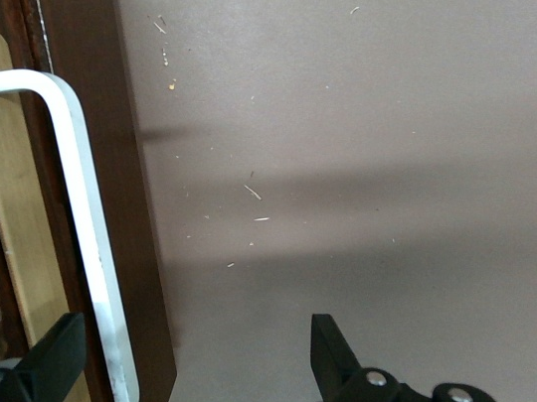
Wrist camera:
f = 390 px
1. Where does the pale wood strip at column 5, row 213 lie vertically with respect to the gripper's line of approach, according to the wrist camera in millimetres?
50 up
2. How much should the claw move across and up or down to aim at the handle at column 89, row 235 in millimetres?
44 left and 40 up
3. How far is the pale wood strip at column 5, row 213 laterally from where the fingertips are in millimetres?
73 left
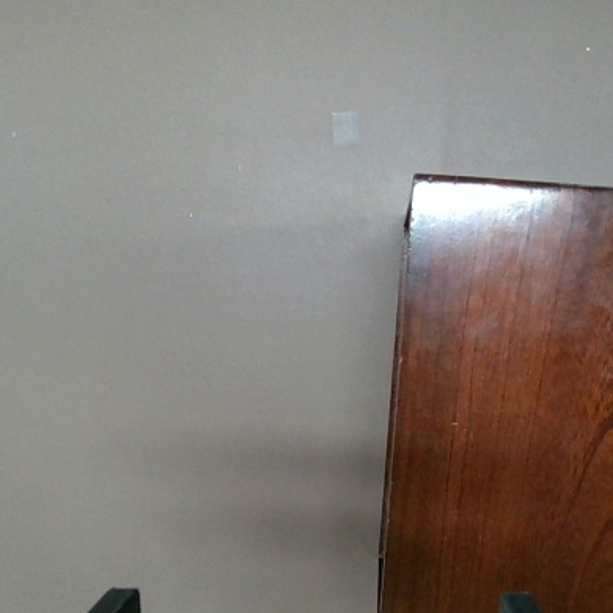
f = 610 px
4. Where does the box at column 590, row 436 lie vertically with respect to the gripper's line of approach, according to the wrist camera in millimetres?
7 up
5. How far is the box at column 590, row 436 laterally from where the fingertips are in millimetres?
155 right
